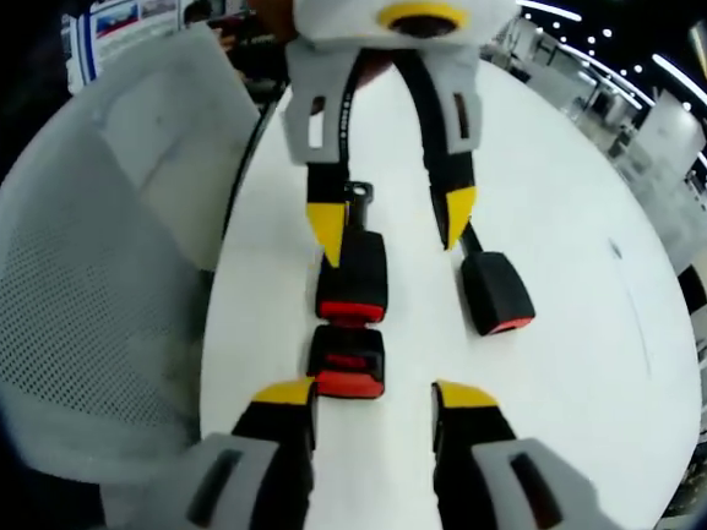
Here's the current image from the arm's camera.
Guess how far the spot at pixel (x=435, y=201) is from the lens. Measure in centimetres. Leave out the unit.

14

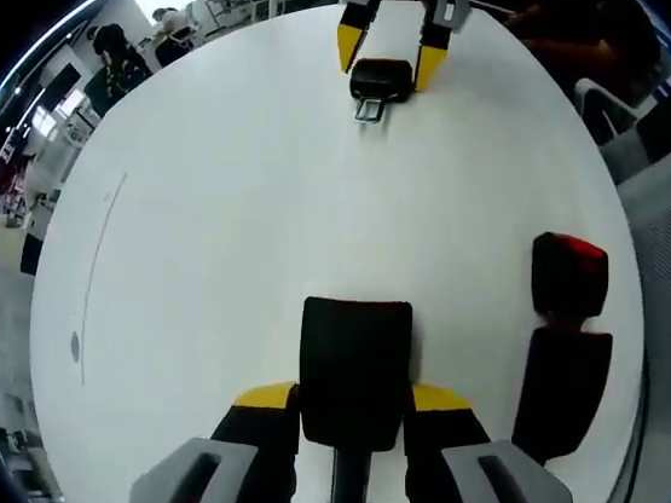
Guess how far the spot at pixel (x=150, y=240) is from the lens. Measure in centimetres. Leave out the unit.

20

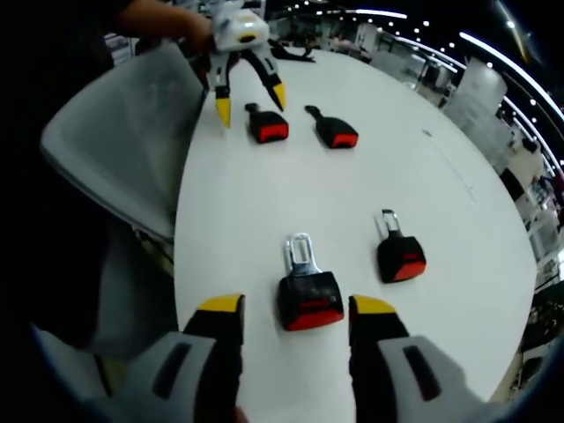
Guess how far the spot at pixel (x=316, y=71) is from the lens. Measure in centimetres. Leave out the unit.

58

